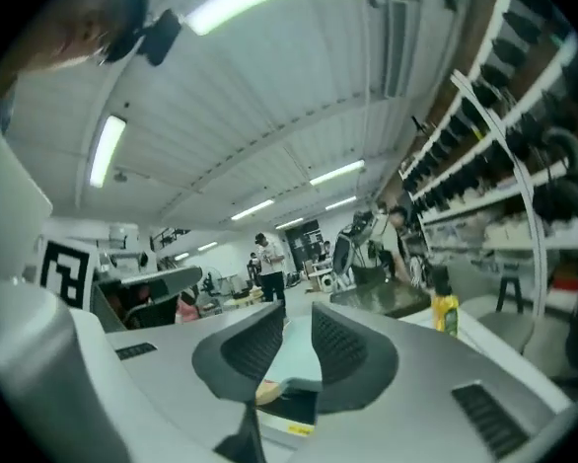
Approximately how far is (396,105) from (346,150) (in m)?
1.42

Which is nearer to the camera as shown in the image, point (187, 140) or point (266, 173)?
point (187, 140)

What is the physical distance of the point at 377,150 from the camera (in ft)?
10.61

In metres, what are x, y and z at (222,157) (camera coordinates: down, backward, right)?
(-1.272, -2.293, -1.160)

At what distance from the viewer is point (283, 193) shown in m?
4.39

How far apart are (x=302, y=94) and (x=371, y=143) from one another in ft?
7.40

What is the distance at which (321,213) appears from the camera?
16.762ft

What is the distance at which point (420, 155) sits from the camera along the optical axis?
156.8 centimetres

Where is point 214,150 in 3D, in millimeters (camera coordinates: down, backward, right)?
(-1299, -2087, -1214)

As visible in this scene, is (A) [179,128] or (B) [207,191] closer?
(A) [179,128]

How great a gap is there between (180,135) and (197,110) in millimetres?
475

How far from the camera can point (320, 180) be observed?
316.2cm

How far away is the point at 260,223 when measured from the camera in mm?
5296

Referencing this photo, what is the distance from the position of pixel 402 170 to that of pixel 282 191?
10.072 feet

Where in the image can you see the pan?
[299,353]

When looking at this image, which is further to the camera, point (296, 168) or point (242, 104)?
point (296, 168)

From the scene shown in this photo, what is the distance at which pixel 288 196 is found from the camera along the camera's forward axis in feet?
14.25

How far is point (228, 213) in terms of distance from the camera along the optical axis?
4648 mm
